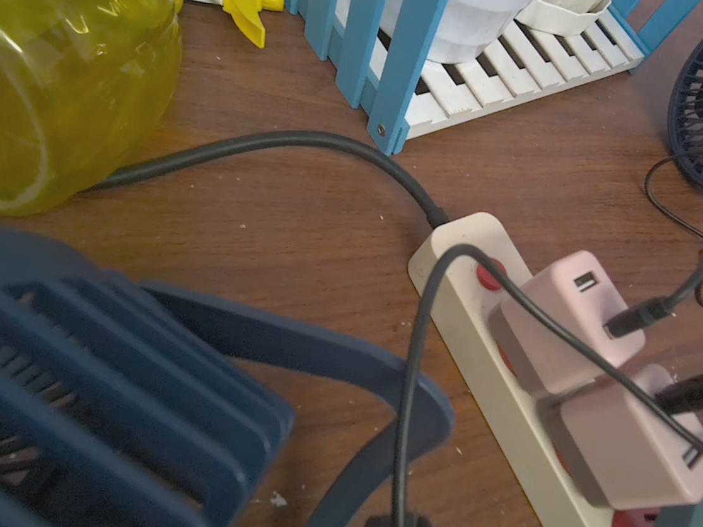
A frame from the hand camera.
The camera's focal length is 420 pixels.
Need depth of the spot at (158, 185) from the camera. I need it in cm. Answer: 20.8 centimetres
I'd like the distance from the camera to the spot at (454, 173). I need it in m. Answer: 0.265 metres
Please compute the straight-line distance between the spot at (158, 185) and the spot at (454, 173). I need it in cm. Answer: 16.5 centimetres
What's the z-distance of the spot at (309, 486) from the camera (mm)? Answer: 175 millimetres
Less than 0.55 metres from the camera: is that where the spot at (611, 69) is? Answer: yes
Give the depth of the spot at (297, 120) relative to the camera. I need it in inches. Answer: 9.8 inches
